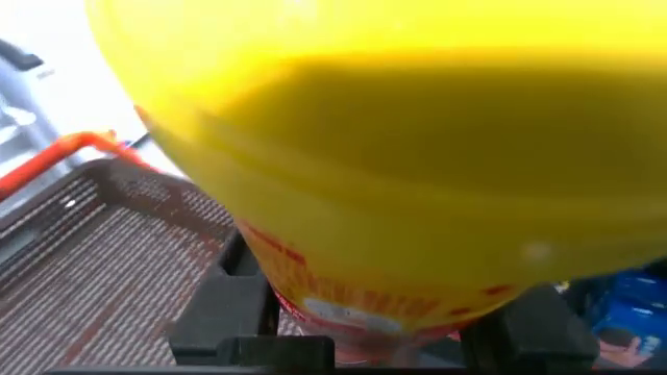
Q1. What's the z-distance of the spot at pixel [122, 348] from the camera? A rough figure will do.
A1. 389 mm

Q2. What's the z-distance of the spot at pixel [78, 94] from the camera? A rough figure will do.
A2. 1280 mm

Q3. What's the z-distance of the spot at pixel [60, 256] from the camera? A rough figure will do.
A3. 461 mm

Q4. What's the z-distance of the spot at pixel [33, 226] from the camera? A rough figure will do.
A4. 445 mm

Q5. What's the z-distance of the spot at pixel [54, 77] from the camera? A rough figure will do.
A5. 1203 mm

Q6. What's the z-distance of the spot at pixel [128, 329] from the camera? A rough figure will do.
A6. 402 mm

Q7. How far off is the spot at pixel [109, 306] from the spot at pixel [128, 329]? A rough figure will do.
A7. 45 mm

